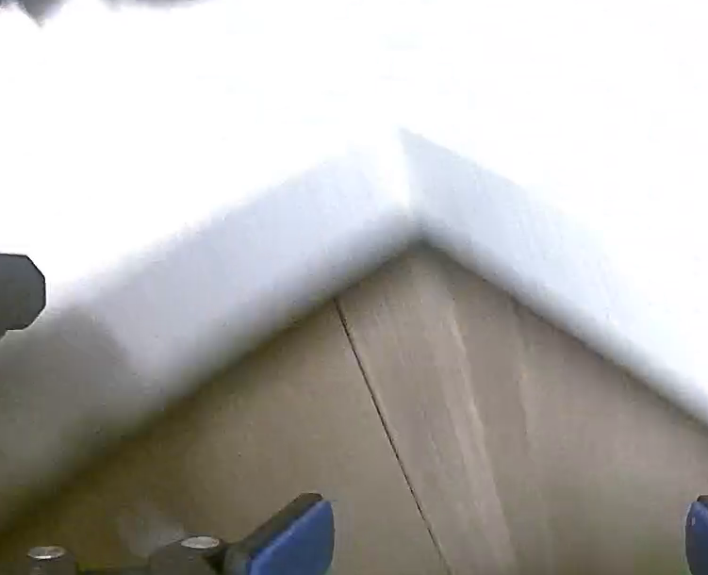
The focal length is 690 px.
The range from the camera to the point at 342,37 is 313 millimeters.
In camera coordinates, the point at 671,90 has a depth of 218 millimeters.
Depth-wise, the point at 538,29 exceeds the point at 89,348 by 52 millimeters.
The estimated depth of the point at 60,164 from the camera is 295 millimeters.
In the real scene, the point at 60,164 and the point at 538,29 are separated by 215 millimeters, point to point.
